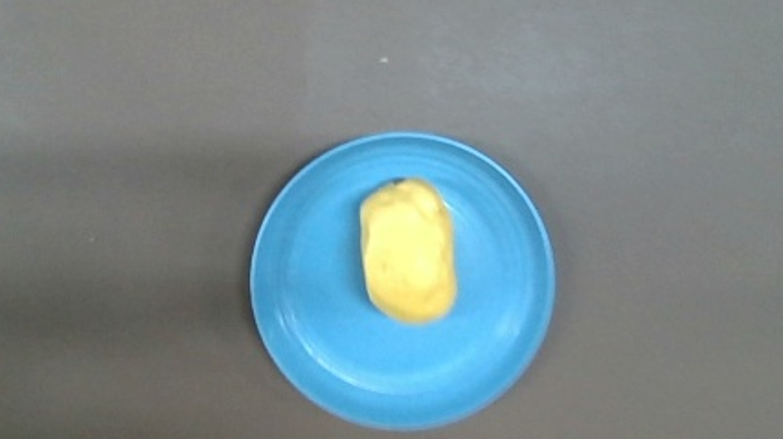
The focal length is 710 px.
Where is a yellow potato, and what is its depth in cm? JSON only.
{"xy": [408, 261], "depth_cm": 42.2}
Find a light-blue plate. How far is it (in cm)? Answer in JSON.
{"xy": [368, 368], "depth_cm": 48.0}
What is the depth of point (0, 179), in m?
0.473
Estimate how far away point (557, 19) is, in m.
0.454
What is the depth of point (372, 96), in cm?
46.3
